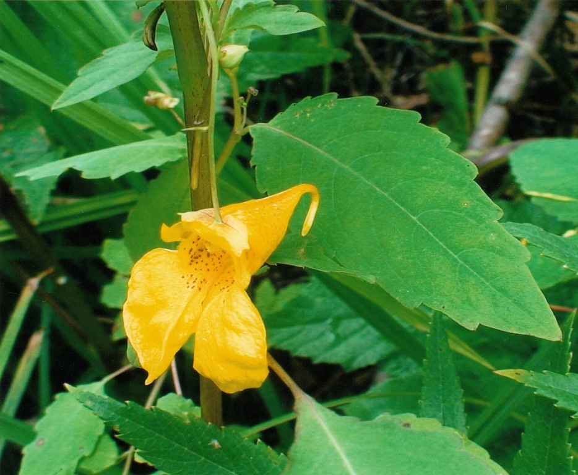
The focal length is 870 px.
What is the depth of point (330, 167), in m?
0.126
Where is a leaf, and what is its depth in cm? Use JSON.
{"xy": [404, 210], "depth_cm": 12.2}
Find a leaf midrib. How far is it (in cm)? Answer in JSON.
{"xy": [395, 203], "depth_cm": 12.2}
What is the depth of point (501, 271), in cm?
11.6
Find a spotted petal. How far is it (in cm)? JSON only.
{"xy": [231, 341], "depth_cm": 10.8}
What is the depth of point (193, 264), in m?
0.121
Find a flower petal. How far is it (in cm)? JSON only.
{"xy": [161, 308], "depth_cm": 11.4}
